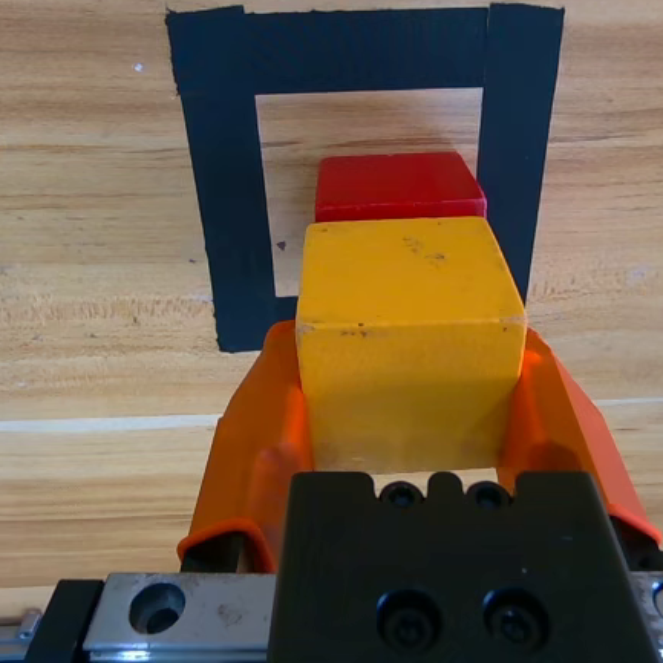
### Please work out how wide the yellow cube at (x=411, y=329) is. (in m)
0.042 meters

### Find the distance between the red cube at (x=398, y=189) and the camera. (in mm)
147 millimeters

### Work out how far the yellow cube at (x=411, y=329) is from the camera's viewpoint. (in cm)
11.0 centimeters

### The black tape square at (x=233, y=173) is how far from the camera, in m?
0.172 meters

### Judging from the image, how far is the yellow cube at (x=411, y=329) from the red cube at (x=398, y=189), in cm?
5.0 centimeters

